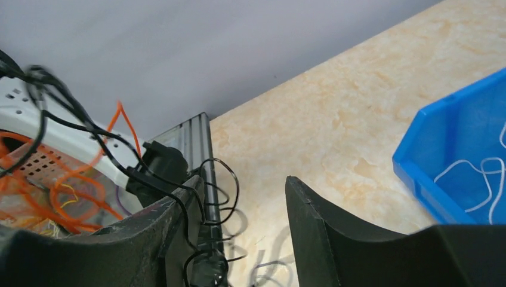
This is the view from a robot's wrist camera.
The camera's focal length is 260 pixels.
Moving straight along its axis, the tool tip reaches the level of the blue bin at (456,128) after 11.8 centimetres.
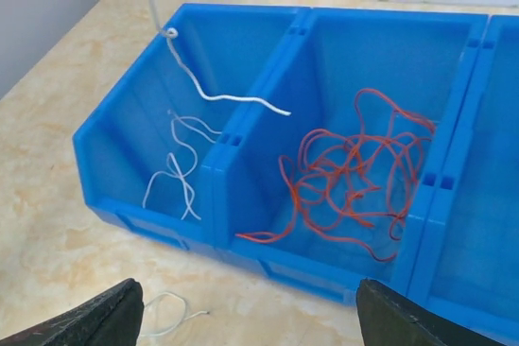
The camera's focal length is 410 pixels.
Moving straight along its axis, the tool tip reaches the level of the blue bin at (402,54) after 27.8 centimetres.
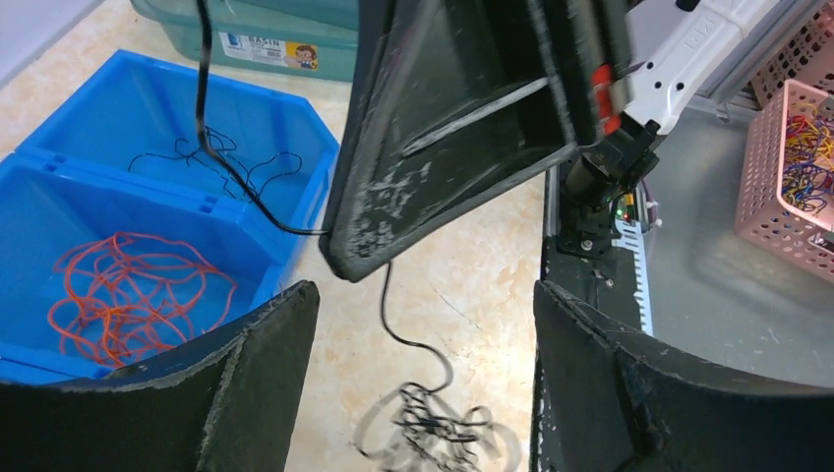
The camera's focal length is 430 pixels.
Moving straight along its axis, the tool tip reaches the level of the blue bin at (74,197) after 18.8 centimetres.
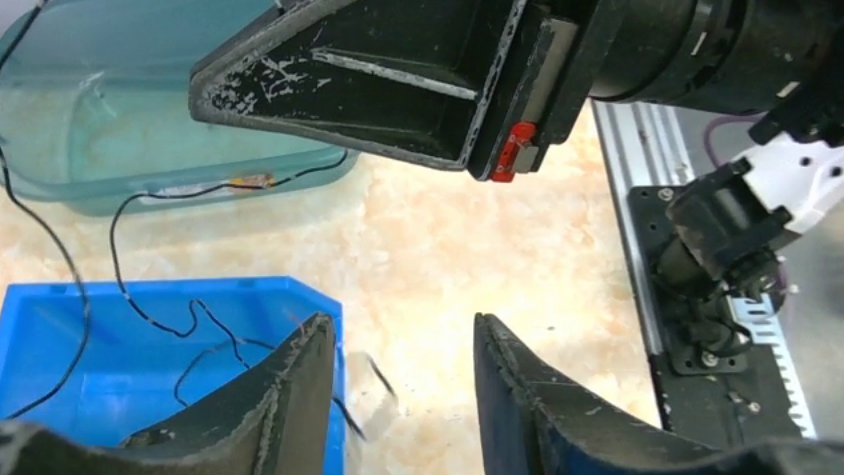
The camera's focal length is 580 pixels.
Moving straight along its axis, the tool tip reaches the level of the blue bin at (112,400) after 13.6 centimetres.
